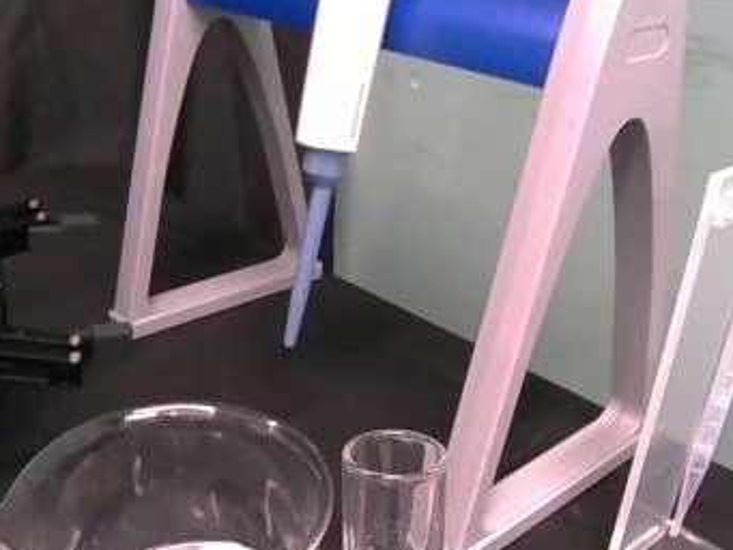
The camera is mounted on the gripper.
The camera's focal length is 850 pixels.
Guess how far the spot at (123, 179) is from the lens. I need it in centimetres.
The depth is 83.9 centimetres.
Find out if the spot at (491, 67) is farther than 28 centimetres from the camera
Yes.
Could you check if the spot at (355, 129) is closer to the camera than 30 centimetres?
No.
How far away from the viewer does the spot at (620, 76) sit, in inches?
The camera is 12.6 inches from the spot at (620, 76).
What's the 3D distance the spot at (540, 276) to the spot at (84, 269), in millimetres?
About 419 millimetres.
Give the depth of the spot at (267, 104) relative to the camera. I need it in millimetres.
That's 574 millimetres.
